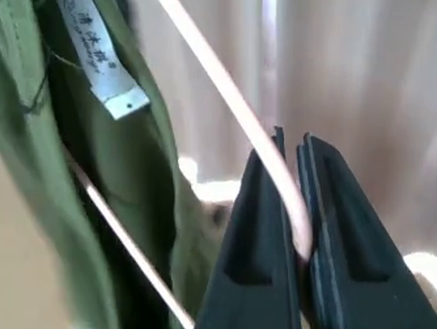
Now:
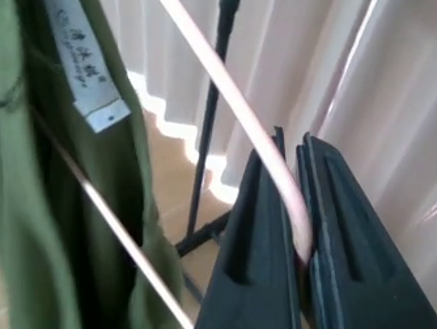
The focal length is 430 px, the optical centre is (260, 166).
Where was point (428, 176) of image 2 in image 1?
[389, 108]
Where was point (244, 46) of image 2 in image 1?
[162, 48]
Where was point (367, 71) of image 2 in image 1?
[291, 29]
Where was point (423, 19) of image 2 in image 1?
out of view
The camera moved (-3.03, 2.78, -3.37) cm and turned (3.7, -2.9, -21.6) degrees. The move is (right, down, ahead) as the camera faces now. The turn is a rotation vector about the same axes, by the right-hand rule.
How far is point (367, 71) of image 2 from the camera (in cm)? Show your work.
Same point in image 1: (291, 29)
Lens distortion: small
Without the rotation = (291, 29) rotated by (-3.7, 2.9, 21.6) degrees = (355, 82)
Parallax in x = 355 - 367 = -12 px
Pixels from centre = 355 - 260 = 95 px
Depth = (focal length * move right - pixels from centre * move ahead) / parallax = (430 * (-3.03) - 95 * (-3.37)) / (-12) = (-1302.9 - (-320.15)) / (-12) = -982.75 / (-12) = 81.9 cm
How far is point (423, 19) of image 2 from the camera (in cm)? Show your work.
Same point in image 1: out of view, so can't triangulate
Depth by eye: about 72.1 cm
